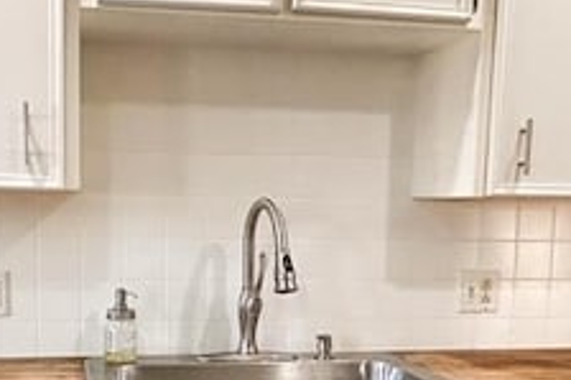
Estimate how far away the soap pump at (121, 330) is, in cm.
205.3
